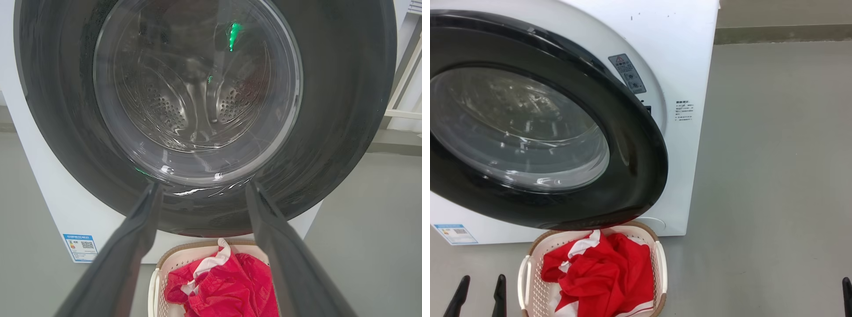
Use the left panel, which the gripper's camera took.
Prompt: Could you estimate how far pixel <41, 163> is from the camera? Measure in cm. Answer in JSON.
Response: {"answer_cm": 37.8}

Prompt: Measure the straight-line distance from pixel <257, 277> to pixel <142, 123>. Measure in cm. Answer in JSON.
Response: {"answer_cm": 41.1}

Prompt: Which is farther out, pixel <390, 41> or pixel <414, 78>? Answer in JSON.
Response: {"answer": "pixel <414, 78>"}

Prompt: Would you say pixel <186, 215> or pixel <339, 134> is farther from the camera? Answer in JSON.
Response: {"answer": "pixel <186, 215>"}

